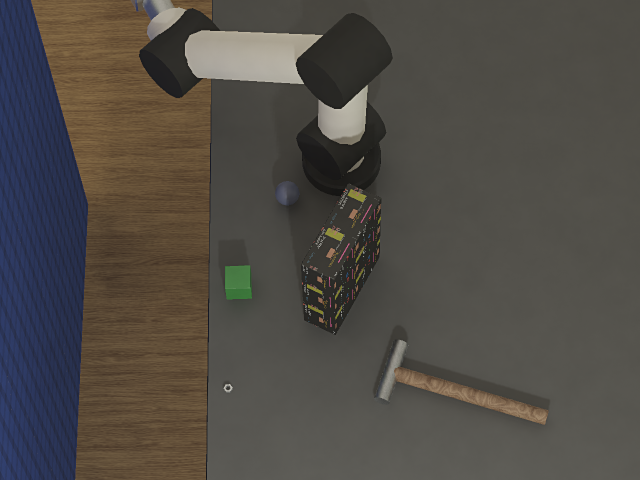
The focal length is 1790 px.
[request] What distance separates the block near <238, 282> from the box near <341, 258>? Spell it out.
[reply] Twenty-five centimetres.
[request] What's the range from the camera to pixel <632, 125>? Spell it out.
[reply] Three hundred twenty-four centimetres.
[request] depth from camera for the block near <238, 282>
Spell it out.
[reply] Three hundred six centimetres.
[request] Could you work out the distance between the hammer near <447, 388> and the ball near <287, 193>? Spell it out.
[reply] Forty-five centimetres.
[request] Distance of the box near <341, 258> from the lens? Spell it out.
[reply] Two hundred eighty-eight centimetres.
